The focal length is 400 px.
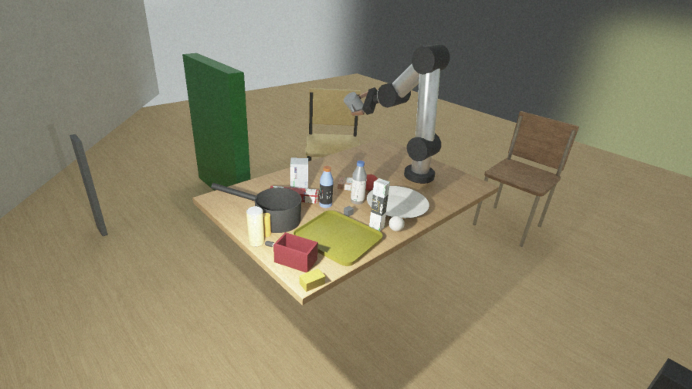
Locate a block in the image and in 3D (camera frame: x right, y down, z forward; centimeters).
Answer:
(312, 279), at (-10.0, 25.4, 119.9)

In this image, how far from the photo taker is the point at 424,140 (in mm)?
1774

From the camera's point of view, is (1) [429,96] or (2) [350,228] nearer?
(2) [350,228]

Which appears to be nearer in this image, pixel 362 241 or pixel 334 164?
pixel 362 241

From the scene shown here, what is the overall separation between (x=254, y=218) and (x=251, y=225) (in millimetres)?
34

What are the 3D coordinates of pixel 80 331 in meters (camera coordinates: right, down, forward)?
(-1.373, 0.710, 2.082)

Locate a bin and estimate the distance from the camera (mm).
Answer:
(295, 256), 1260 mm

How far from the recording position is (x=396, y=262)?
2735 mm

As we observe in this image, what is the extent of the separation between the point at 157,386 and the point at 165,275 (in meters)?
0.776

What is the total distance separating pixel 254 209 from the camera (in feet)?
4.363

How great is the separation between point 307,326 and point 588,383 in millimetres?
1447

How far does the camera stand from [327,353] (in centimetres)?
205.7

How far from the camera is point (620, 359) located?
2143 millimetres

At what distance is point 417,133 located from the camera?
1794 mm

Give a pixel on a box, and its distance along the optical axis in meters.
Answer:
[299, 173], 1.670 meters

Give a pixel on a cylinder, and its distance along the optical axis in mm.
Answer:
(266, 224), 1399 mm

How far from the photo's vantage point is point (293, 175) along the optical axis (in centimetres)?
167.3

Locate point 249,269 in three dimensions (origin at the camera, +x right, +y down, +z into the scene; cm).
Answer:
(-61.6, 48.2, 257.5)

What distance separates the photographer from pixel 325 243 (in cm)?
141.0

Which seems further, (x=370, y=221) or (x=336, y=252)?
(x=370, y=221)

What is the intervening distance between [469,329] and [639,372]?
85.7 cm
